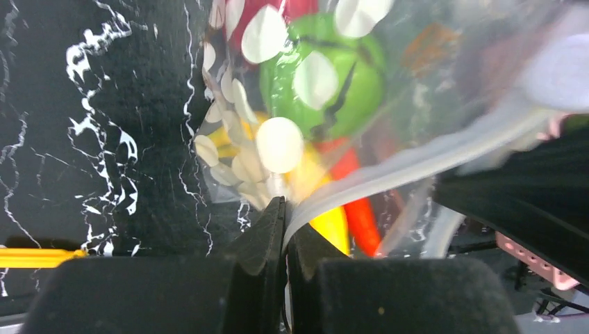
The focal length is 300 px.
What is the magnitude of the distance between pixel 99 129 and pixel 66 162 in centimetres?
4.0

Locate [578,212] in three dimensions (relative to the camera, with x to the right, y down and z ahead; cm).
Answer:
(11.3, 1.7, 11.6)

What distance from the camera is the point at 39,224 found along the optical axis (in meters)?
0.264

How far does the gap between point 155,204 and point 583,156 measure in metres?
0.296

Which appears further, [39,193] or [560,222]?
[39,193]

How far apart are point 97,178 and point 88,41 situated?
115mm

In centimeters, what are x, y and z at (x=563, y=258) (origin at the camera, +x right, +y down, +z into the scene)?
(11.8, 3.8, 12.7)

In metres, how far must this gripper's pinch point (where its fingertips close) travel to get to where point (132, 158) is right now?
0.186

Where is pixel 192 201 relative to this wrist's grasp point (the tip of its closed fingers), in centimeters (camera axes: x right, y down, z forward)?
(-9.2, 1.3, 14.4)

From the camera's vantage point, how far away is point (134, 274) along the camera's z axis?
32mm

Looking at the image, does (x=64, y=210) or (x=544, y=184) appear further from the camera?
(x=64, y=210)

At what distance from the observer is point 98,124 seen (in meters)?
0.255

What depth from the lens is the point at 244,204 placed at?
307mm

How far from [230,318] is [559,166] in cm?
13.6

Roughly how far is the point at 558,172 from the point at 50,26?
0.329 metres

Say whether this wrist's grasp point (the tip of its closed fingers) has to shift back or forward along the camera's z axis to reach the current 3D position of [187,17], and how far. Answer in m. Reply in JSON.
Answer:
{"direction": "forward", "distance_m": 0.102}

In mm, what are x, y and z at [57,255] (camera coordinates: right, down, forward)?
(-206, 76, 264)

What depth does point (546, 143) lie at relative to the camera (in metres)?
0.122

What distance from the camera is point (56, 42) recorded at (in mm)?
233

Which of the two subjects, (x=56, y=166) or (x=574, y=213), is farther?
(x=56, y=166)

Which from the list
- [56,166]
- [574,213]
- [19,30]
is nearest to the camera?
[574,213]

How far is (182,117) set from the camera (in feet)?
0.889

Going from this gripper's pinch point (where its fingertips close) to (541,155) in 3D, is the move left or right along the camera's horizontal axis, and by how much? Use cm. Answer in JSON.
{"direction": "right", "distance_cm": 10.5}

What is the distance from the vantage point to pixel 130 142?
26.5 cm

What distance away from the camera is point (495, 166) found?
13.4 centimetres

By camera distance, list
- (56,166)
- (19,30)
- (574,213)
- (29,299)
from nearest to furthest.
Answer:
(574,213) → (19,30) → (56,166) → (29,299)

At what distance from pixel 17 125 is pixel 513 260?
613mm
